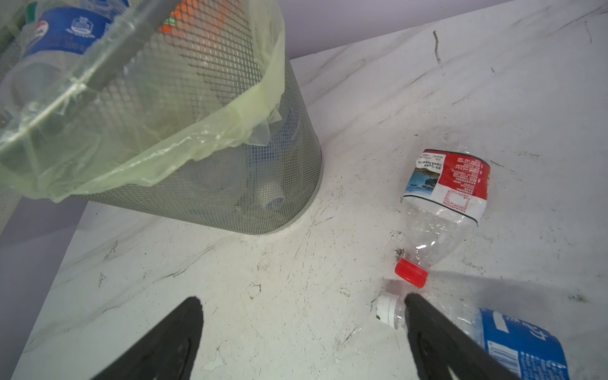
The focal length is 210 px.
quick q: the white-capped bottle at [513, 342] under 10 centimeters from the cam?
No
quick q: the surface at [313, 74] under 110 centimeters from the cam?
Yes
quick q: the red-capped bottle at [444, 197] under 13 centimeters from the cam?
No
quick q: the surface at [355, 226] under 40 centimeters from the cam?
Yes
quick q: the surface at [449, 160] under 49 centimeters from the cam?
Yes
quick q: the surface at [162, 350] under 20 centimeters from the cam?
Yes
